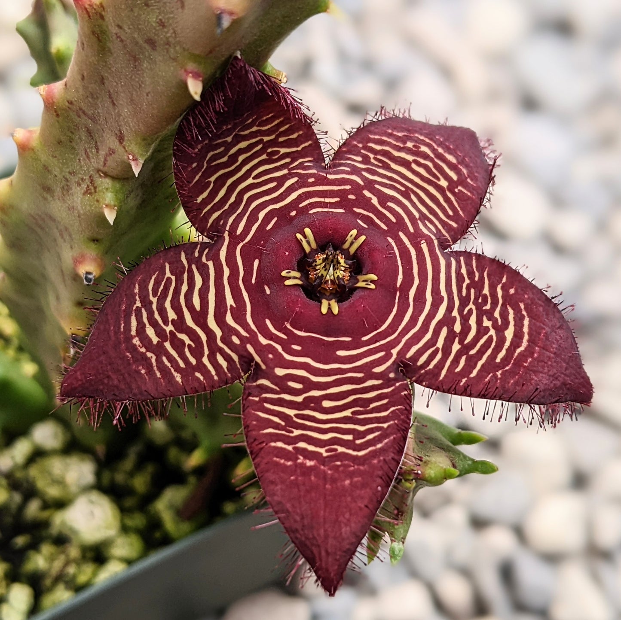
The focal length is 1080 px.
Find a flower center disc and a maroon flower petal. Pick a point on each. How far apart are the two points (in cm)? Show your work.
Flower center disc: pixel (329, 270), depth ~ 8.7 cm
Maroon flower petal: pixel (325, 454), depth ~ 8.1 cm
Difference in the image plane ~ 1.4 cm
Depth difference = 8.7 - 8.1 = 0.6 cm
Total distance = sqrt(difference in the image plane**2 + depth difference**2) = sqrt(1.4**2 + 0.6**2) = 1.5 cm
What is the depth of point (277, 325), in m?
0.085
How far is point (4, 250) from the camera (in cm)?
10.3
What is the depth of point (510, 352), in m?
0.085
